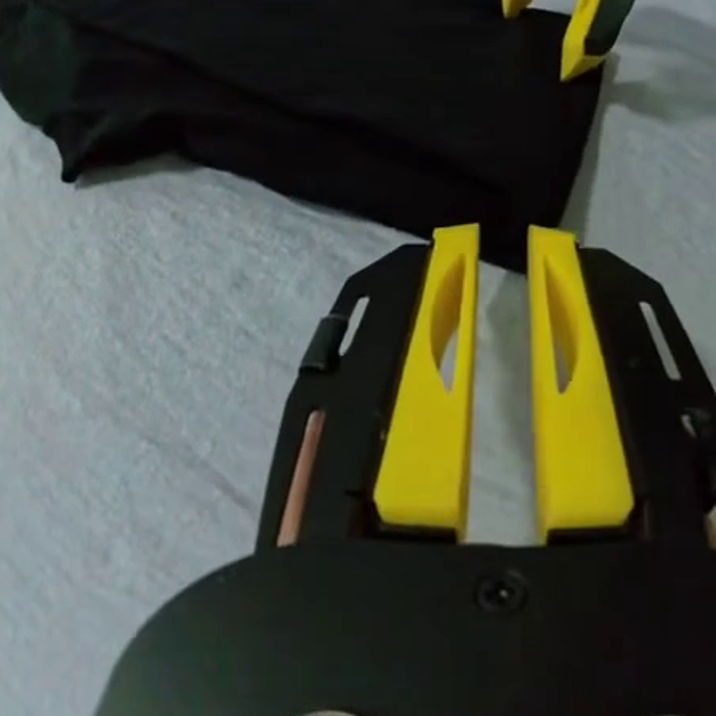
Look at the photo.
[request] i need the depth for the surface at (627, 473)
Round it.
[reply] 6cm
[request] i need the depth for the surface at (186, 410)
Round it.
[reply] 20cm
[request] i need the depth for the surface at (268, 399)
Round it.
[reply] 20cm
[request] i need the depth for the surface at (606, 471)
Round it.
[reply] 7cm
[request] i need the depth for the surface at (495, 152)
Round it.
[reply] 20cm
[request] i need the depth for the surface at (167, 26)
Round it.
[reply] 23cm
